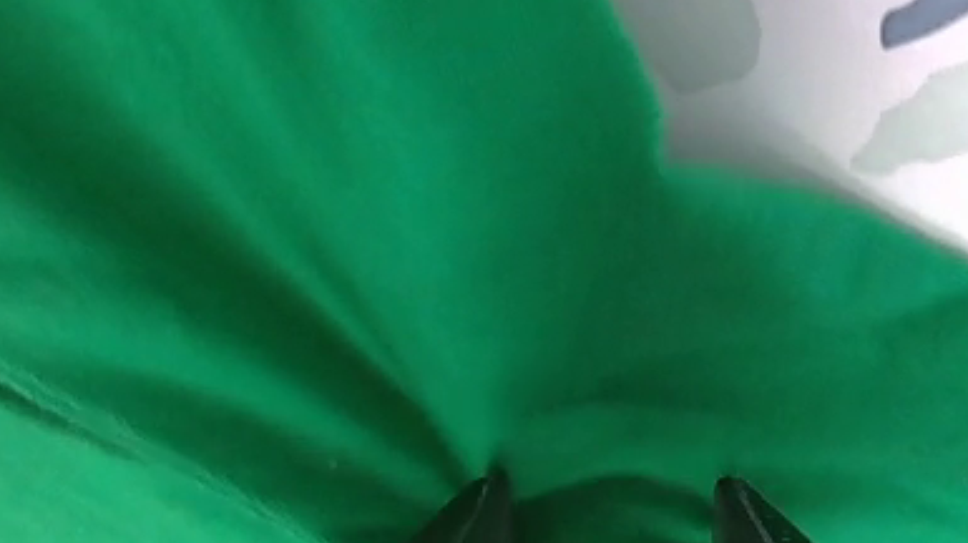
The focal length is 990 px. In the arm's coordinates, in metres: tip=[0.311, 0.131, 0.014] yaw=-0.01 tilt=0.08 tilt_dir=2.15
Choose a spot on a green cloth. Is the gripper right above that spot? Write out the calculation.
Green cloth: pixel (237, 202)
Spot straight below the gripper: (609, 494)
Error right in the picture ≈ -0.041 m
Error up in the picture ≈ 0.055 m
Picture right, in the arm's axes = (cos(yaw), sin(yaw)) = (cos(-0.01), sin(-0.01)) = (1.000, -0.010)
Picture up, in the arm's axes = (-sin(yaw), cos(yaw)) = (0.010, 1.000)
Move = error right * picture right + error up * picture up = -0.041 * (1.000, -0.010) + 0.055 * (0.010, 1.000) = (-0.040, 0.055) m
New position = tip + move = (0.311, 0.131) + (-0.040, 0.055) = (0.271, 0.186) m
Length of the move = sqrt((-0.040)^2 + 0.055^2) = 0.068 m
Lined up (within 0.02 m)? 0.068 >= 0.02, so no
